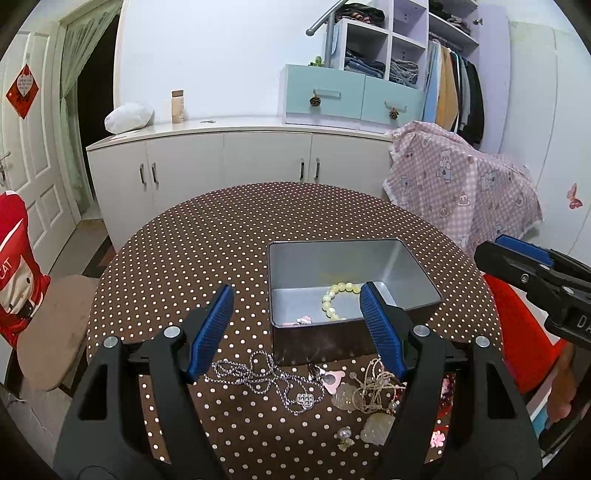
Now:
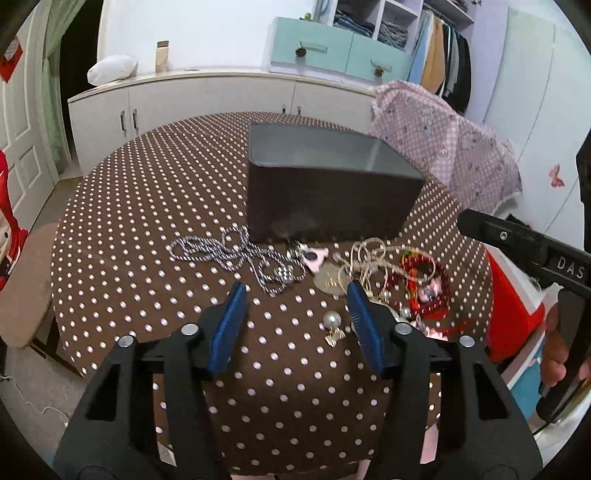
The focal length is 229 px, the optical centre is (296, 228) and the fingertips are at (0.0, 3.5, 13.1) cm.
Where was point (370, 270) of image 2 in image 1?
[381, 388]
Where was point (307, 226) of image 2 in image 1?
[326, 347]
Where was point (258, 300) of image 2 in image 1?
[284, 419]
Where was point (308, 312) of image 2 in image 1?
[325, 426]
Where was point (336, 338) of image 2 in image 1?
[347, 446]
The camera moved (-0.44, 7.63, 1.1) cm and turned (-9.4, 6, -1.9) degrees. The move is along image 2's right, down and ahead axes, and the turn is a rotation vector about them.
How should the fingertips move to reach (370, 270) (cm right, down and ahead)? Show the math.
In image 1: (381, 388)
Lens distortion: too large to triangulate
Depth by eye ~ 16.6 cm
Right of the camera ~ 5.6 cm
Down from the camera ~ 3.2 cm
Offset = (right, down, depth) - fingertips = (5.6, 3.2, 16.6) - (0.0, 3.5, 13.1) = (5.6, -0.3, 3.5) cm
Between the fingers? no
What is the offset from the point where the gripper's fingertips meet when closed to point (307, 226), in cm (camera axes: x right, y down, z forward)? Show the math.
In image 1: (326, 347)
Lens distortion: too large to triangulate
Depth by eye ~ 16.9 cm
Right of the camera = (x - centre x) * depth / focal length = (307 - 296) * 16.9 / 229 = 0.8 cm
Down from the camera = (y - centre y) * depth / focal length = (226 - 228) * 16.9 / 229 = -0.1 cm
Offset = (right, down, depth) - fingertips = (0.8, -0.1, 16.9) - (0.0, 3.5, 13.1) = (0.8, -3.6, 3.8) cm
Between the fingers? no
